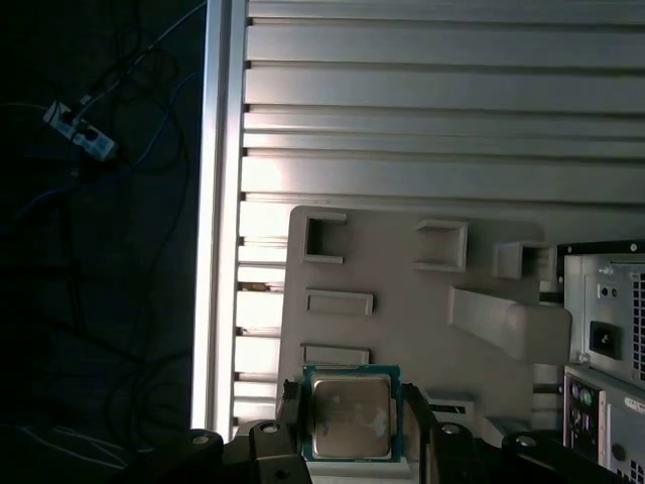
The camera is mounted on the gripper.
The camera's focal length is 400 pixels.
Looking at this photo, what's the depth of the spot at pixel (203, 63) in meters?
1.212 m.

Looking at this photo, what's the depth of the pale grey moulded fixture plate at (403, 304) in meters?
0.341 m.

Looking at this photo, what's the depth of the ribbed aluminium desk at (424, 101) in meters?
0.352 m.

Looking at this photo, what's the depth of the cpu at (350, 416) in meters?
0.147 m.

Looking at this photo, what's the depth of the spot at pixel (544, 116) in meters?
0.351 m.

